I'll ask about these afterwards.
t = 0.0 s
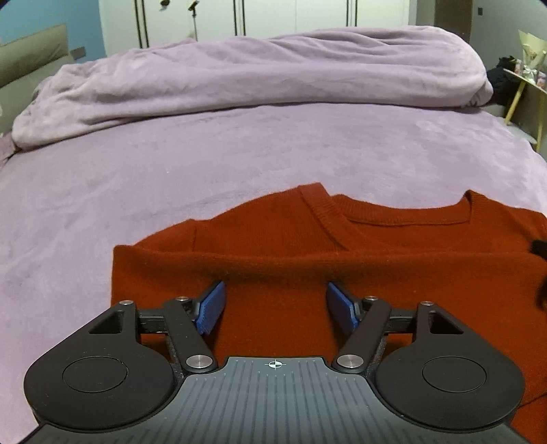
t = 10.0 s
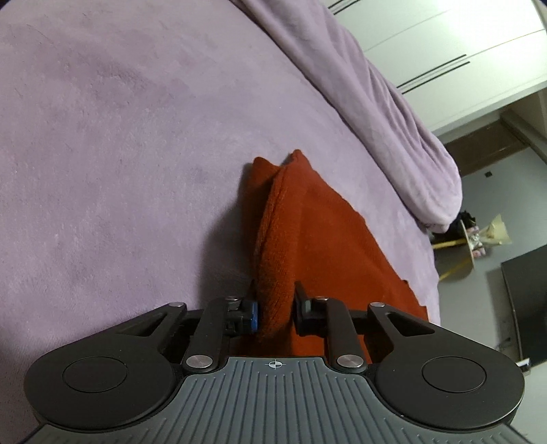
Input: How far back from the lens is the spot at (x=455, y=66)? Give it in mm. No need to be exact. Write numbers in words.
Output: One thousand two hundred eighty-four millimetres.
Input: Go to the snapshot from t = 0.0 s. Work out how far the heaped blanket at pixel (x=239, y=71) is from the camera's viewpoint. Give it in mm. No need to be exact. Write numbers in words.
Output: Four hundred thirty-nine millimetres.
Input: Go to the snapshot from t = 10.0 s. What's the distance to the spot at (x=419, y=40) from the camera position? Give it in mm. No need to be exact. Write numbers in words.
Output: One thousand two hundred seventy-three millimetres.
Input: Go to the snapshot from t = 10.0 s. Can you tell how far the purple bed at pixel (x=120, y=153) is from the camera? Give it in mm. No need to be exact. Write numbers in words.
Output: One hundred twenty-seven millimetres.
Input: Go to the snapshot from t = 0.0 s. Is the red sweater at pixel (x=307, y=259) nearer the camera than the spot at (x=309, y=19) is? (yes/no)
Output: Yes.
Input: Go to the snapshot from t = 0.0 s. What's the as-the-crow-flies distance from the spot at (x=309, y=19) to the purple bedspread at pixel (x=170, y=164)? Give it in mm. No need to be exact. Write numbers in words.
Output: One thousand seven hundred sixty-four millimetres.
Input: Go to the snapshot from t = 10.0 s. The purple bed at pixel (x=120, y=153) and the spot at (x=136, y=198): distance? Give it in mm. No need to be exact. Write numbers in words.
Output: Thirty millimetres.
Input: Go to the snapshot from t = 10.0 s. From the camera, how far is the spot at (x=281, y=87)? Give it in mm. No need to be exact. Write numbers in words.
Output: Three hundred forty-four millimetres.
